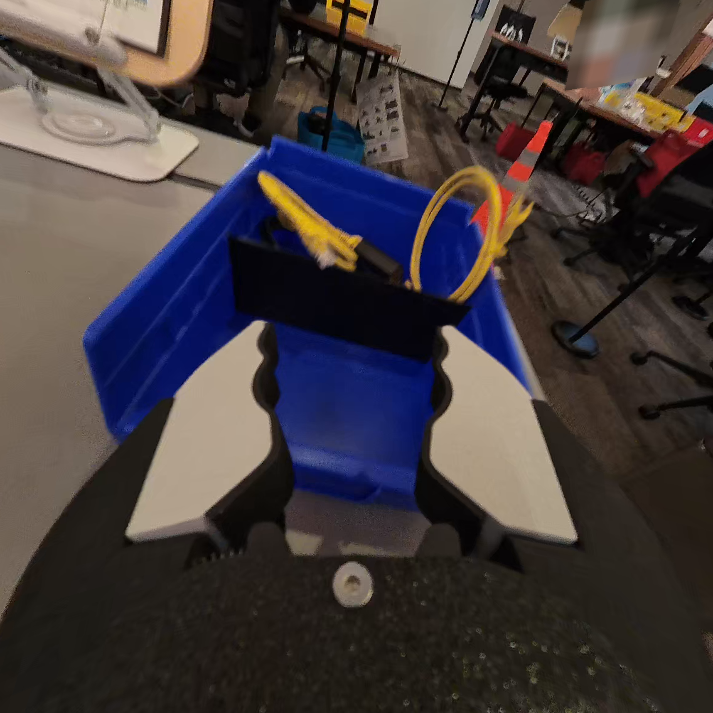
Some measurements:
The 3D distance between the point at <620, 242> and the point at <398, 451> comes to 118.5 inches.
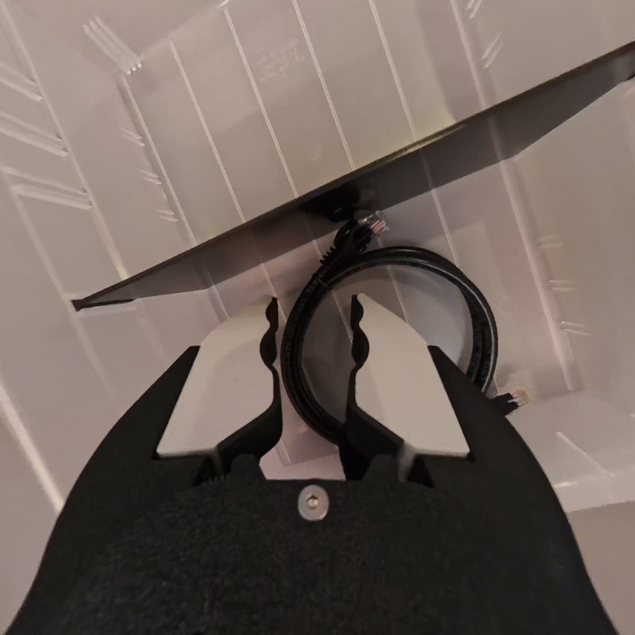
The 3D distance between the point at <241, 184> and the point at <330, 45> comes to 3.3 inches.
